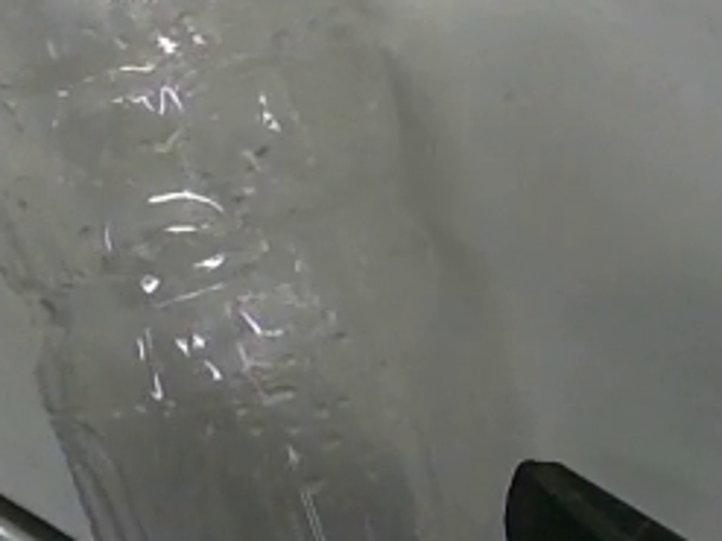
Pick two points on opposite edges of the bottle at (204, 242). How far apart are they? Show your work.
Actual size ≈ 7.2 cm
Opposite edges: (21, 293), (402, 189)
Size in pixels = √((402 − 21)² + (293 − 189)²) = 395 px
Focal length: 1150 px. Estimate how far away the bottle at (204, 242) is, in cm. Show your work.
Distance from the camera = focal length × actual size / size in pixels = 1150 × 7.2 / 395 = 21.0 cm
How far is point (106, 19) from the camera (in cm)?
19.7
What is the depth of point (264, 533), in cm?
21.6
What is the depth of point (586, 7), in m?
0.18
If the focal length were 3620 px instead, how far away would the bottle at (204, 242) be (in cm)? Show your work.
Distance from the camera = focal length × actual size / size in pixels = 3620 × 7.2 / 395 = 66.0 cm
